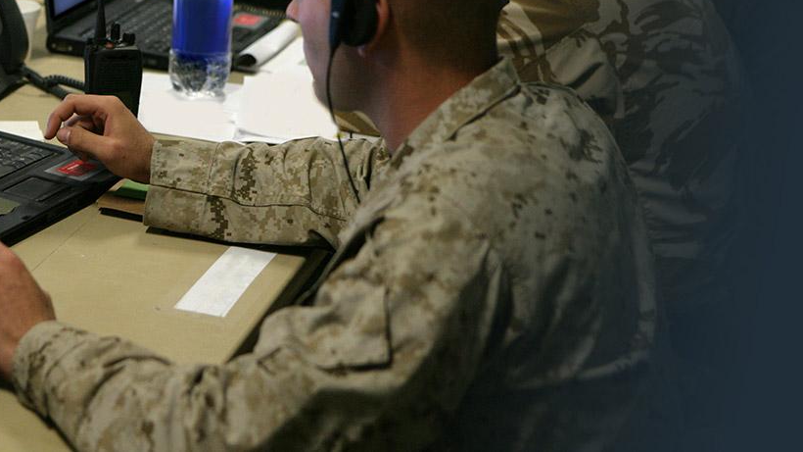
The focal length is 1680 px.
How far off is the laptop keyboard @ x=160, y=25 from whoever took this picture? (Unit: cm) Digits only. 214.6
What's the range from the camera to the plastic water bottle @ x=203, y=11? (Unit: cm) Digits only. 196.9
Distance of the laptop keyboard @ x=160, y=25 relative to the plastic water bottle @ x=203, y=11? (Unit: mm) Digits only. 204
